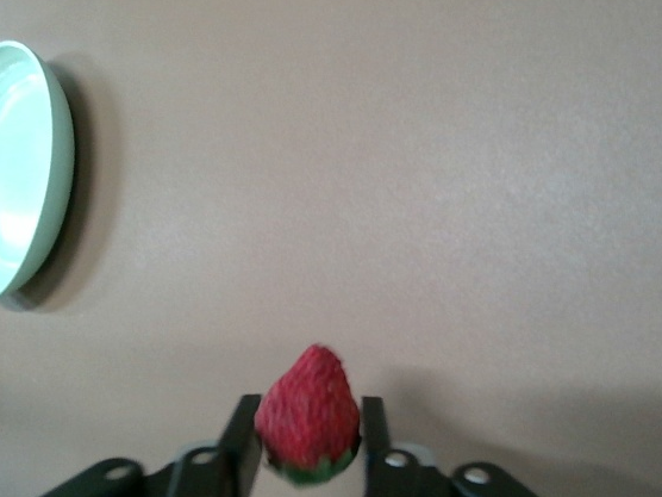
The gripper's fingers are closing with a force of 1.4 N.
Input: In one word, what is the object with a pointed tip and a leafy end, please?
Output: Strawberry
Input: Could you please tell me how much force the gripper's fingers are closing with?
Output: The gripper's fingers are closing with a force of 1.4 N.
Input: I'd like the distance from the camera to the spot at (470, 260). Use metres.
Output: 0.178
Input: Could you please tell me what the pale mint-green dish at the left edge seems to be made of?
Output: It seems to be made of a smooth, glossy material such as plastic or glazed ceramic.
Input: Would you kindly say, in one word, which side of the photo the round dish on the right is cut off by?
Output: Left
